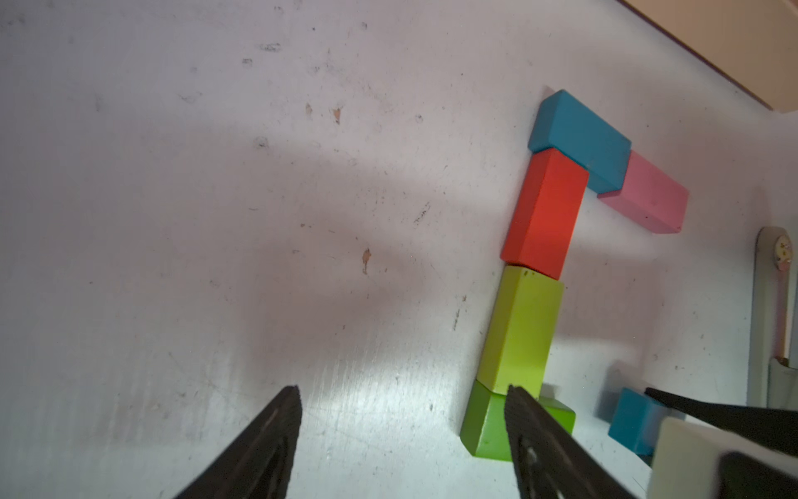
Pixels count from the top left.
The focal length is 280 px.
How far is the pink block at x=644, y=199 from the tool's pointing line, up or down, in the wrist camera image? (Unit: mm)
up by 36
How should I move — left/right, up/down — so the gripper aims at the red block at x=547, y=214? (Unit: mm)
right by 76, up by 36
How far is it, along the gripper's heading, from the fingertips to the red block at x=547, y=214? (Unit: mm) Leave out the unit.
73
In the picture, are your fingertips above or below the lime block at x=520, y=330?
Below.
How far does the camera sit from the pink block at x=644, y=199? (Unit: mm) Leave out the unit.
167
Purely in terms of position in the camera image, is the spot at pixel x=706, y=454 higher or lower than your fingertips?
Lower.
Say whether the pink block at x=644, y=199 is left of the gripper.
No.
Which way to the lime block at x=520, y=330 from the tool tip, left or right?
right
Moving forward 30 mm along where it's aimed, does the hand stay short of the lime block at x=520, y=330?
Yes.
